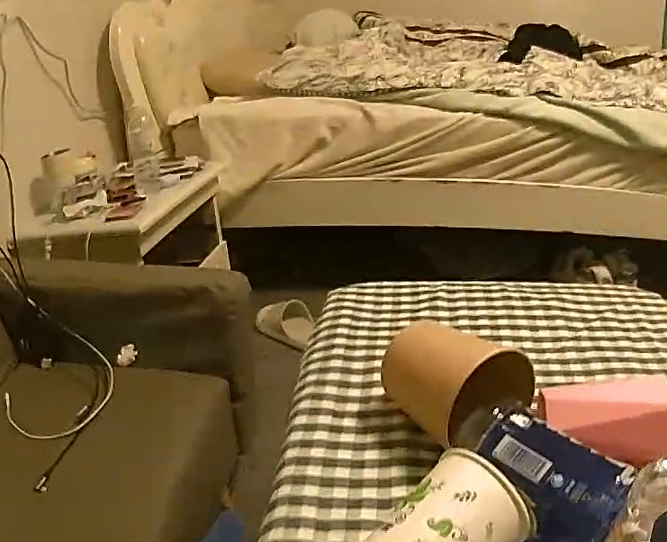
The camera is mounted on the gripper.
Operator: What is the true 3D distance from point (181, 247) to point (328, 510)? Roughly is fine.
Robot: 1.2 m.
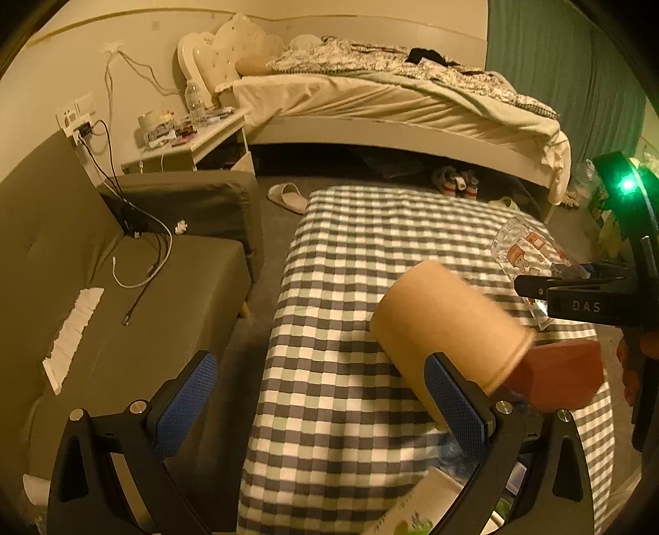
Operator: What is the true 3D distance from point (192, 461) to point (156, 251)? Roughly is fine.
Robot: 0.5 m.
